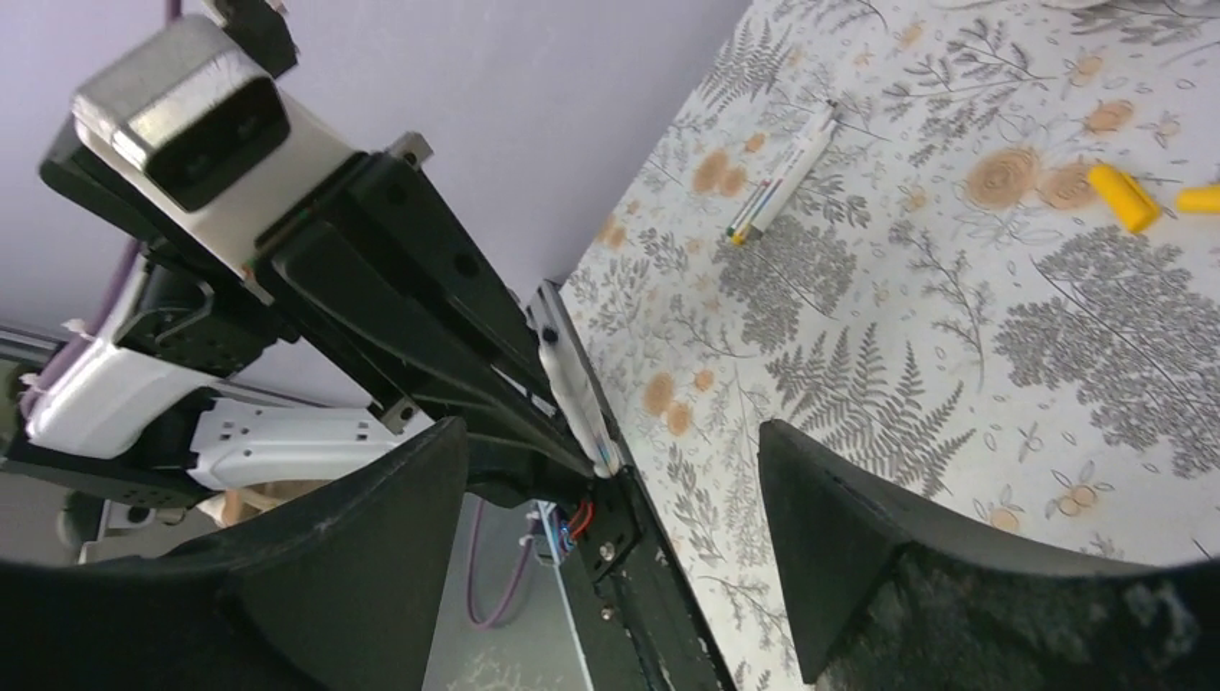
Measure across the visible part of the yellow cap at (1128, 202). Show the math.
Real size ≈ 4.0 cm
Opposite edges: (1096, 166), (1149, 224)
Size in pixels = √((1149 - 1096)² + (224 - 166)²) = 79 px
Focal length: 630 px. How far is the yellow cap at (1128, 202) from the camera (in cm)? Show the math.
Depth = focal length · real size / size in pixels = 630 · 4.0 / 79 = 31.9 cm
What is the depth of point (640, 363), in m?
0.591
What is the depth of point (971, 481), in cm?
32.8
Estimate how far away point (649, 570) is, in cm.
49.3
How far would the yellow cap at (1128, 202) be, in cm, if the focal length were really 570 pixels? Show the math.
Depth = focal length · real size / size in pixels = 570 · 4.0 / 79 = 28.9 cm
